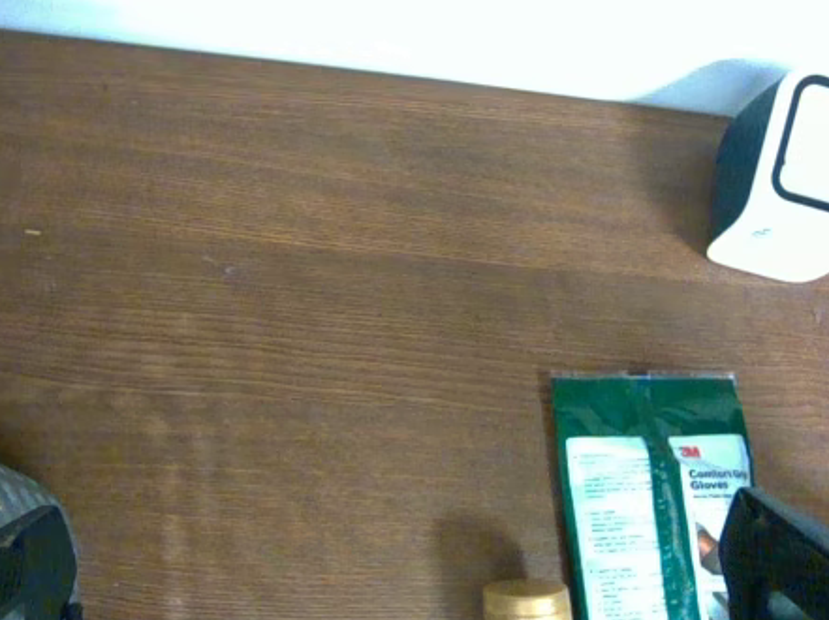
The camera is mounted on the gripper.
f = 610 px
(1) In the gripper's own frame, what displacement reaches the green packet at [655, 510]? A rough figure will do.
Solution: right by 0.17 metres / down by 0.20 metres / forward by 0.22 metres
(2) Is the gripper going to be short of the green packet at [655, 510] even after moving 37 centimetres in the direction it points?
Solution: no
